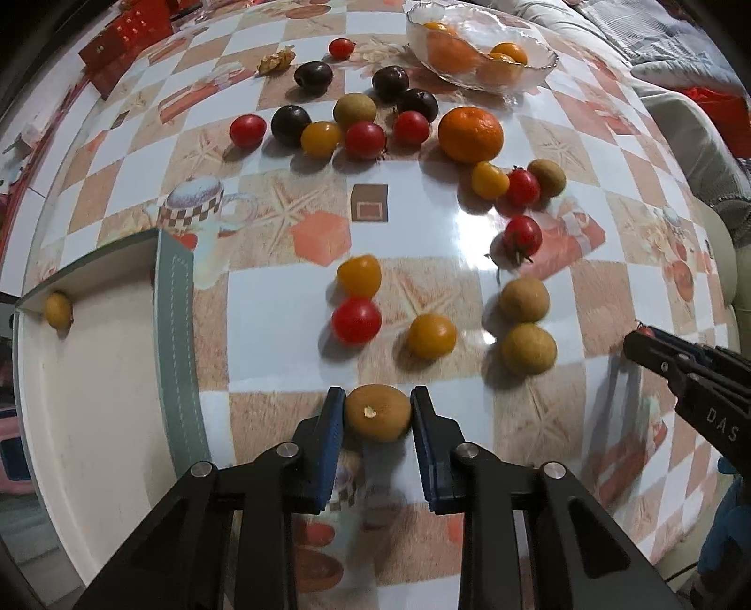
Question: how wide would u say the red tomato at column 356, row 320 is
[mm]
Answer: 21

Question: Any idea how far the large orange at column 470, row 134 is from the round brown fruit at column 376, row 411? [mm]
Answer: 147

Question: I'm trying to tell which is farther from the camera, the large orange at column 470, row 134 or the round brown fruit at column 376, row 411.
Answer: large orange

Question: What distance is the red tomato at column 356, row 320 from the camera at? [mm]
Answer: 120

